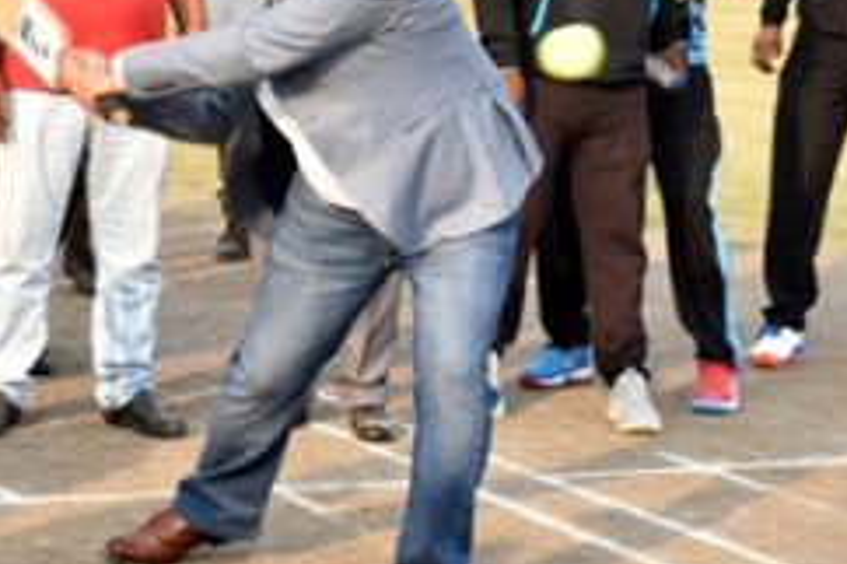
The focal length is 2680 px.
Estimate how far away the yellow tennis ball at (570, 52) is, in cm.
868.0
